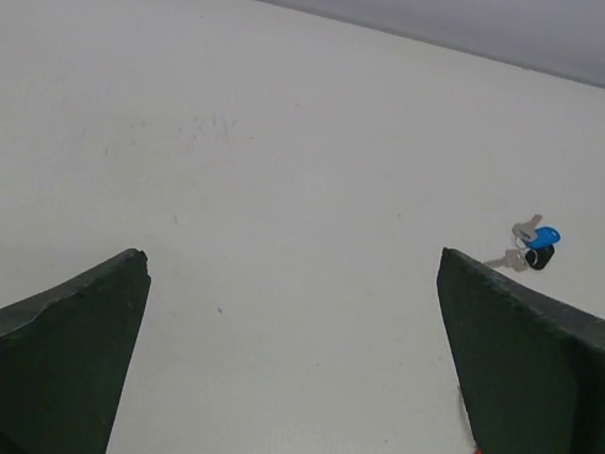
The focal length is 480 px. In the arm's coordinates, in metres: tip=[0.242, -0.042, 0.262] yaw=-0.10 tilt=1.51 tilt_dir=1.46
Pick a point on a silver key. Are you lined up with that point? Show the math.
Silver key: at (513, 258)
Where the gripper would land if lowered straight down: (201, 419)
Offset right in the picture ≈ 0.299 m
Offset up in the picture ≈ 0.173 m
Picture right, in the arm's axes = (cos(yaw), sin(yaw)) = (cos(-0.10), sin(-0.10)) = (0.995, -0.100)
Picture up, in the arm's axes = (-sin(yaw), cos(yaw)) = (0.100, 0.995)
Move = offset right × picture right + offset up × picture up = 0.299 × (0.995, -0.100) + 0.173 × (0.100, 0.995) = (0.315, 0.142) m
Target = tip + move = (0.242, -0.042) + (0.315, 0.142) = (0.557, 0.100) m
Distance to move = √(0.315² + 0.142²) = 0.346 m
Lined up (within 0.02 m)? 0.346 ≥ 0.02, so no
